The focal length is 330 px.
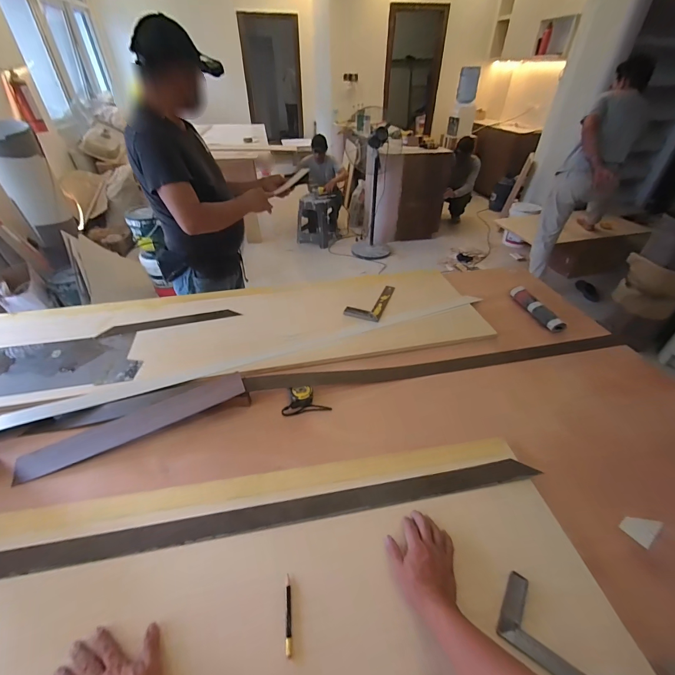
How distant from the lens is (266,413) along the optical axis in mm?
851

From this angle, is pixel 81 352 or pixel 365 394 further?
pixel 81 352

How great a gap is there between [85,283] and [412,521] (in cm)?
251.8

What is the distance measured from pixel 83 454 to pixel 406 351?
0.884 metres

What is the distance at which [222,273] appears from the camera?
58.55 inches

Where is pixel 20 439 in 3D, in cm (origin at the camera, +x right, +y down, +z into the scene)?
(-75.7, 24.2, 78.7)

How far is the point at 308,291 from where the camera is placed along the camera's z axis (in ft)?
4.226

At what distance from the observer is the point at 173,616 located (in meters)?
0.534

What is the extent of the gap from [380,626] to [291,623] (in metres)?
0.141

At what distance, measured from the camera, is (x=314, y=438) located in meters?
0.832

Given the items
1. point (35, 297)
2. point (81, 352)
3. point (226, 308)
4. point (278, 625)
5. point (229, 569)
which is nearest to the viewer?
point (278, 625)

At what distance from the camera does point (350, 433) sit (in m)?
0.846

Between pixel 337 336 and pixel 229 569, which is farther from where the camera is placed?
pixel 337 336

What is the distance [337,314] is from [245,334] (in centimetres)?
32.4

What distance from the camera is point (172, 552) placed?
1.973ft

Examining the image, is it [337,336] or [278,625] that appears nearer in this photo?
[278,625]

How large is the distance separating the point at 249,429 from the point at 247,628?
0.381m

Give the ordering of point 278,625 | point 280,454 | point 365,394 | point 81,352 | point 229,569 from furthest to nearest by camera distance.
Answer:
1. point 81,352
2. point 365,394
3. point 280,454
4. point 229,569
5. point 278,625

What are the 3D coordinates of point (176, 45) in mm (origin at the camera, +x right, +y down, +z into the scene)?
(-546, -992, 1119)

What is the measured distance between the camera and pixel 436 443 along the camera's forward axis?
81.7 centimetres

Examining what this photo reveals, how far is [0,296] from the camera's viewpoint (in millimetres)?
2014

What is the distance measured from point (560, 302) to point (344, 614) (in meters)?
1.230

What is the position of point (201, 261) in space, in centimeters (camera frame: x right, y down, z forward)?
(-56.2, -31.6, 136.5)
